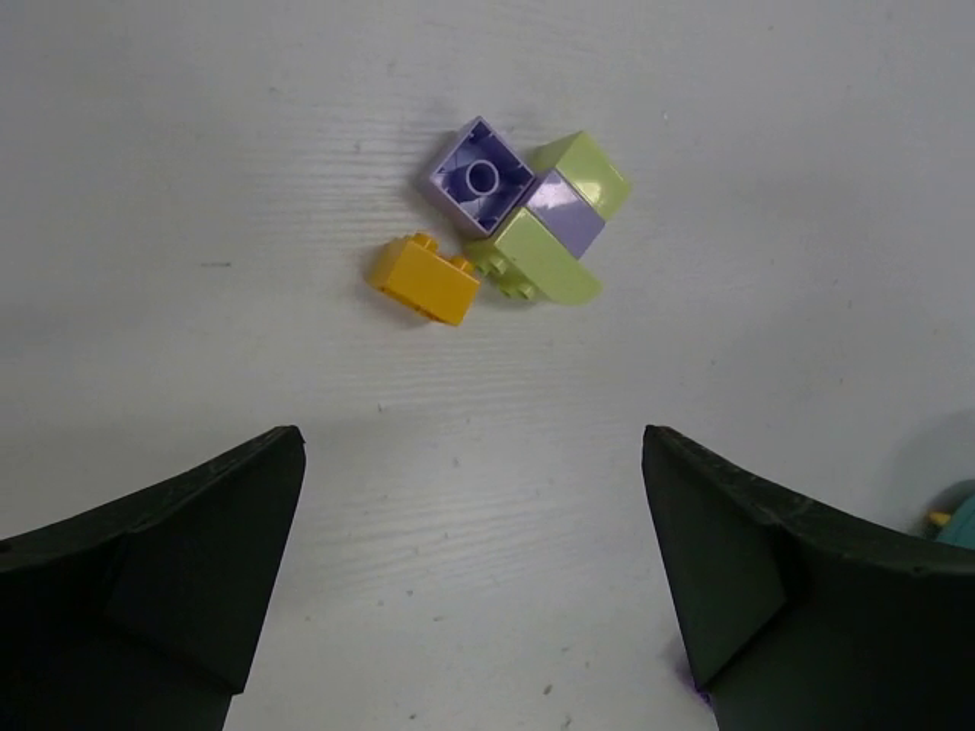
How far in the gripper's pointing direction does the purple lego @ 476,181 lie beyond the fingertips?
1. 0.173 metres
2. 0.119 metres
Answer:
2
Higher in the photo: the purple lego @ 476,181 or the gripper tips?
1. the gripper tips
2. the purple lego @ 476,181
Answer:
2
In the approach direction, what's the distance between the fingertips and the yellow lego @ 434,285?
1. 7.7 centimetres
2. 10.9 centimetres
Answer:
1
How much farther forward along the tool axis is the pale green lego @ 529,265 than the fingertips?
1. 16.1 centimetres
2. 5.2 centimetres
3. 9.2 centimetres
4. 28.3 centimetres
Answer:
3
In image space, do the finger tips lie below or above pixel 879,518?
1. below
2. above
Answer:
2
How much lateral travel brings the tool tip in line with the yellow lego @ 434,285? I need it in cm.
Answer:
1.4 centimetres left
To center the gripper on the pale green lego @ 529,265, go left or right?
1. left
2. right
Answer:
2
